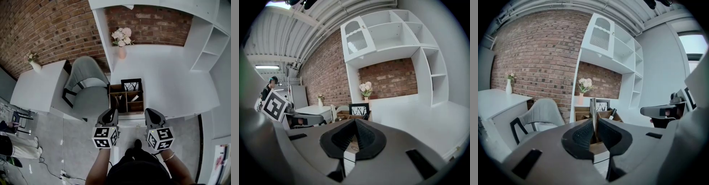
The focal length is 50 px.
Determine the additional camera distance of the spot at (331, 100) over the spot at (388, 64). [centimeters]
It's 50.9 cm deeper.

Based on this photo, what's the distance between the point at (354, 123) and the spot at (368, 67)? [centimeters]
approx 73.9 cm

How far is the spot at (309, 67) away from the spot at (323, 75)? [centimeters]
Somewhere around 111.1 cm.

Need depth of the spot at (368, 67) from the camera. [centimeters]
69.8 cm, roughly.

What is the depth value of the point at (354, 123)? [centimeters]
Its depth is about 10.2 cm.

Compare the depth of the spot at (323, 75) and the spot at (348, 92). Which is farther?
The spot at (323, 75), I'd say.

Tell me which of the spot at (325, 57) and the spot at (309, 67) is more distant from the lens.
It would be the spot at (309, 67).

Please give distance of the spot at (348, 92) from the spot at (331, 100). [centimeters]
Best guess: 47.8 cm.

